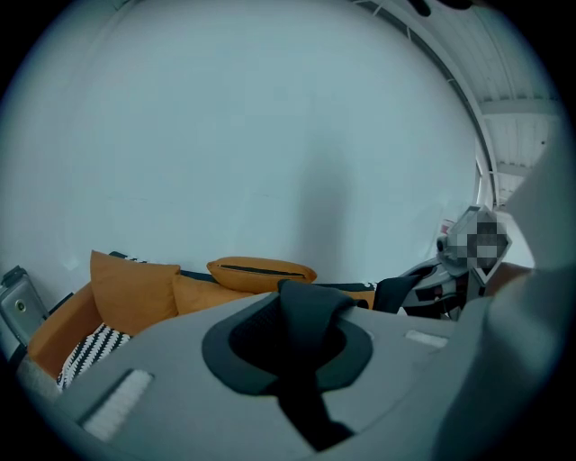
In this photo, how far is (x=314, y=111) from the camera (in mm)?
412

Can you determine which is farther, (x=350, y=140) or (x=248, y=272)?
(x=350, y=140)

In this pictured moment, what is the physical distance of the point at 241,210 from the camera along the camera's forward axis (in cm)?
47.7

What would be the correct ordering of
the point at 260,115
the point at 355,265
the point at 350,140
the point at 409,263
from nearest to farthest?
the point at 260,115 → the point at 350,140 → the point at 355,265 → the point at 409,263

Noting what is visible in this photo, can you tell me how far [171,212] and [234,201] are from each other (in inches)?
10.20

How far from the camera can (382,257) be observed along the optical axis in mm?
667

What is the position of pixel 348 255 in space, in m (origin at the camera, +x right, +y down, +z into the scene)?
(0.301, 0.128, 0.617)

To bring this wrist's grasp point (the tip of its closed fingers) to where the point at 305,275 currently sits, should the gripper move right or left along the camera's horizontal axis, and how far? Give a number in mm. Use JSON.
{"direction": "right", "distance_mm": 59}

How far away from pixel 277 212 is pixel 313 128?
0.349 metres

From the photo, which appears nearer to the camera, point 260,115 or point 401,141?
point 260,115

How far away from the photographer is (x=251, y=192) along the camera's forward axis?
46.6 centimetres

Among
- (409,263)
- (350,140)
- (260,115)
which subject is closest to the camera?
(260,115)

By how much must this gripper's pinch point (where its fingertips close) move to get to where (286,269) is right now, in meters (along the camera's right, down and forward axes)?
(-0.007, 0.087, 0.345)

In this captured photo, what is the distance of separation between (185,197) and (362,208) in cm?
71.9

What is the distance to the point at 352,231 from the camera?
22.94 inches

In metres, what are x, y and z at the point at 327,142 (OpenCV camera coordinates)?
(0.155, -0.329, 0.456)

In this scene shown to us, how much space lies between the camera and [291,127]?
0.421 meters

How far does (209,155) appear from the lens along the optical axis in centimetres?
40.2

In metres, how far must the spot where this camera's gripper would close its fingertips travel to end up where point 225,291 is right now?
0.394

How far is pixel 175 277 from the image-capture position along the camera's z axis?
368 millimetres

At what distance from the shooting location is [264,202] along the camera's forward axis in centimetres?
48.3

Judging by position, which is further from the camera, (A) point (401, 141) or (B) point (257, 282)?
(A) point (401, 141)

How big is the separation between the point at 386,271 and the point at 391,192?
18.87 inches

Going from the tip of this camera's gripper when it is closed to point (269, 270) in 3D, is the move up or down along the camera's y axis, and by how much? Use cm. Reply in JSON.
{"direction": "down", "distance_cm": 8.5}

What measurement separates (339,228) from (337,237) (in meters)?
0.042

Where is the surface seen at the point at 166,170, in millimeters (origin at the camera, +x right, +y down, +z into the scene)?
(-439, -215, 382)

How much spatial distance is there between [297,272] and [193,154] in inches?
21.95
